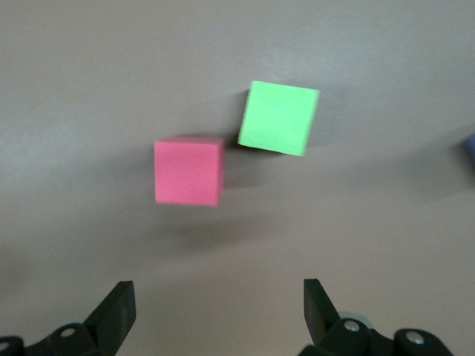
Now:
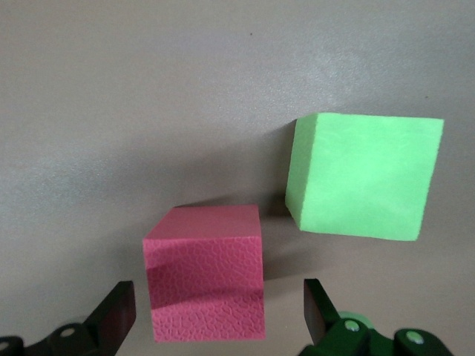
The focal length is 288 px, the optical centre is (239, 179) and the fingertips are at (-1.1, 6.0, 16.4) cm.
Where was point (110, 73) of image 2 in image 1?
[140, 47]
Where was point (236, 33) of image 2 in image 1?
[220, 30]
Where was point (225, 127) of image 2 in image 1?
[208, 88]
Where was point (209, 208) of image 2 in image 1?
[195, 137]
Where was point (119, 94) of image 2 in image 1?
[145, 61]
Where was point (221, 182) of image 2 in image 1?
[204, 121]
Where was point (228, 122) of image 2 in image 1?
[211, 85]
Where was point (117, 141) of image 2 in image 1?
[141, 90]
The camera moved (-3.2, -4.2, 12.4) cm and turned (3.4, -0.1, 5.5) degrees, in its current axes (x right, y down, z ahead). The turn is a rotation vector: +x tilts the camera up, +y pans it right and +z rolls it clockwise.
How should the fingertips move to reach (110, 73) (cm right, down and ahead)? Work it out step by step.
Same point in image 1: (140, 47)
Lens distortion: small, but there's too little parallax to triangulate reliably
Estimated depth ≈ 18.7 cm
Right of the camera ≈ -8.5 cm
Down from the camera ≈ -7.0 cm
Offset = (right, down, depth) - fingertips = (-8.5, -7.0, 18.7) - (-1.1, 6.0, 16.4) = (-7.4, -13.0, 2.3) cm
Between the fingers? no
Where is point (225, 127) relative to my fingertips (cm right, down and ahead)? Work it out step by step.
Same point in image 1: (208, 88)
Lens distortion: small
Corrected for the turn = (208, 88) rotated by (-3.4, 0.1, -5.5) degrees = (201, 110)
Disparity in x = 201 - 225 = -24 px
Pixels from centre = 201 - 239 = -38 px
Depth = (focal length × move right - pixels from centre × move ahead) / disparity = (288 × (-3.2) - (-38) × 12.4) / (-24) = (-921.6 - (-471.2)) / (-24) = -450.4 / (-24) = 18.8 cm
Right of the camera = (x - centre x) × depth / focal length = (225 - 239) × 18.8 / 288 = -0.9 cm
Down from the camera = (y - centre y) × depth / focal length = (127 - 179) × 18.8 / 288 = -3.4 cm
Offset = (right, down, depth) - fingertips = (-0.9, -3.4, 18.8) - (-1.1, 6.0, 16.4) = (0.2, -9.4, 2.4) cm
Between the fingers? no
